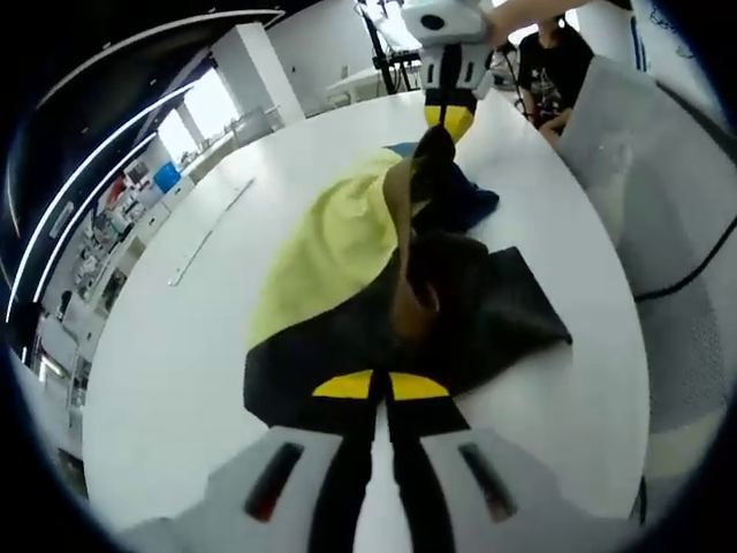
Find the distance between the surface at (489, 230) and the camera. Answer in m. Return JSON.
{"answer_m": 0.190}
What's the z-distance of the surface at (365, 142) from the camera? Answer in m. Return JSON.
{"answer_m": 0.393}
What is the depth value of the surface at (508, 195)? Answer in m. Return JSON.
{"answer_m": 0.210}
From the camera, how far is the surface at (340, 138)? Answer in m. Return JSON.
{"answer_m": 0.450}
In the actual world, the surface at (365, 142) is how far from the surface at (508, 195)? Answer in m. Return JSON.
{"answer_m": 0.284}
From where this photo was taken, how far away is the surface at (518, 275)? Answer in m. Return JSON.
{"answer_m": 0.149}
